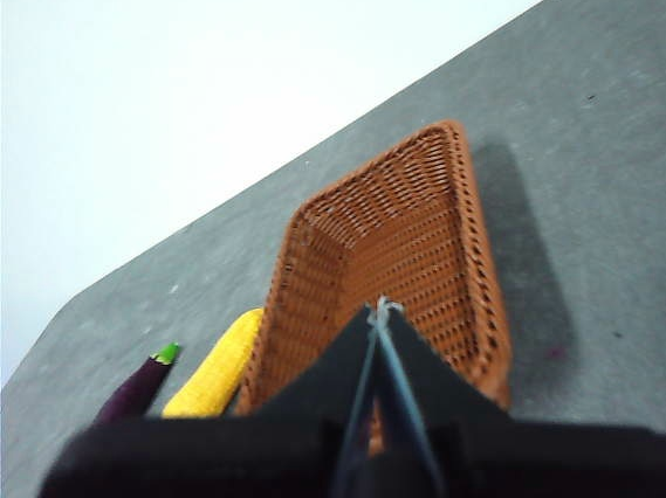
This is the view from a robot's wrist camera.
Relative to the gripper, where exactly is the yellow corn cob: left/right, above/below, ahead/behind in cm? left 15.3 centimetres, down 23.7 centimetres, forward 25.7 centimetres
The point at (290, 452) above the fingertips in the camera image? no
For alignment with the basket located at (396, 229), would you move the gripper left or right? right
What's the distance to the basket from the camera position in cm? about 48.8 centimetres
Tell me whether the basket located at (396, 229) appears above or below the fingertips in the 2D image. above
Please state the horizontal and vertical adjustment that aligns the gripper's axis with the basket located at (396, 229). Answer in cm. right 1.2 centimetres, down 11.6 centimetres
